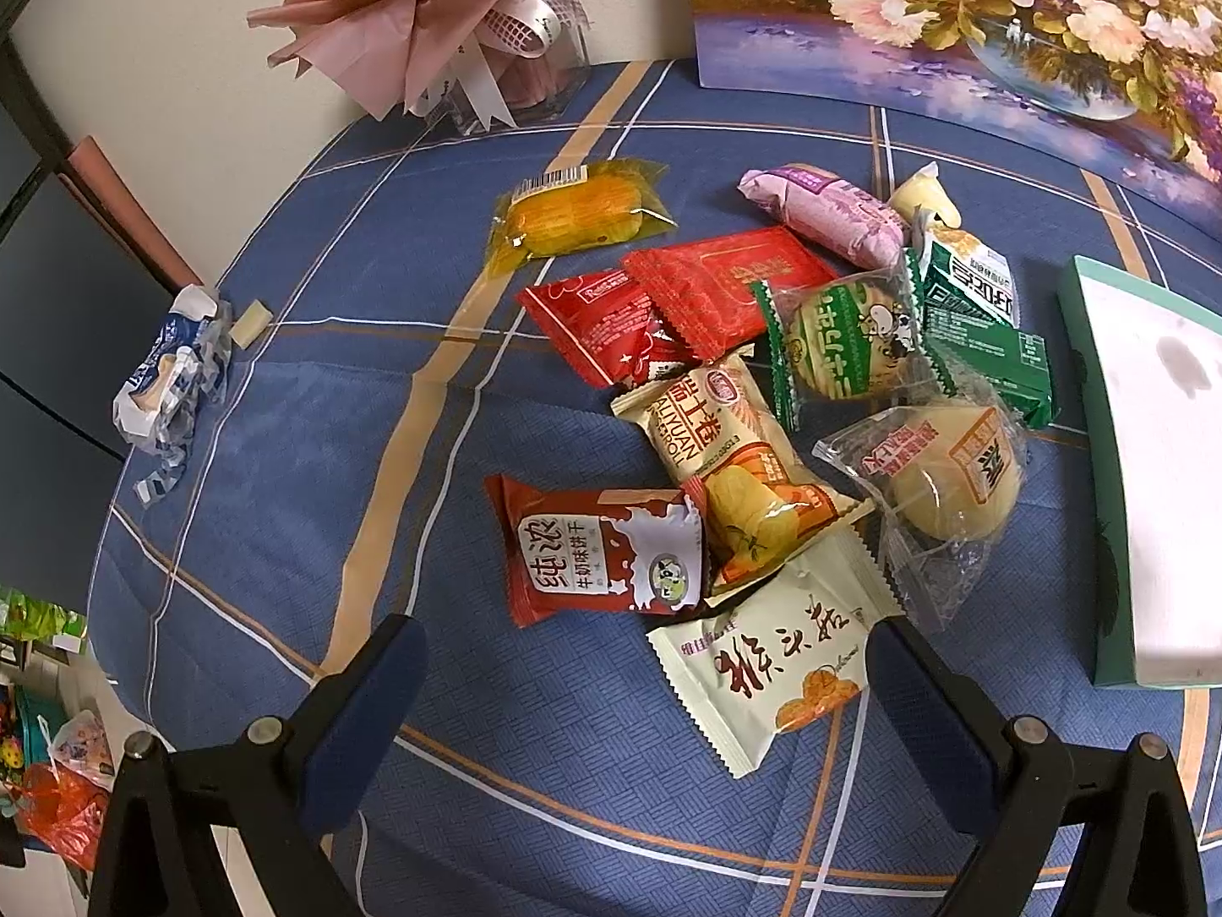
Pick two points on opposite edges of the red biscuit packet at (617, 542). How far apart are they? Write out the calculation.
Real size ~ 7.4 cm
Opposite edges: (505, 551), (705, 535)
Apparent size = sqrt((705 - 505)**2 + (551 - 535)**2) = 201 px
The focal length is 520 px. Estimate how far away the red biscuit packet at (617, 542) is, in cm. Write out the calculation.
Depth = focal length * real size / apparent size = 520 * 7.4 / 201 = 19.1 cm
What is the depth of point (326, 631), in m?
0.220
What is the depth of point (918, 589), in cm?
16.3
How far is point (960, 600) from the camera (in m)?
0.160
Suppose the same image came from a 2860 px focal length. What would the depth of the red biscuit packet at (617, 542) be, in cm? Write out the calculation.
Depth = focal length * real size / apparent size = 2860 * 7.4 / 201 = 105.3 cm
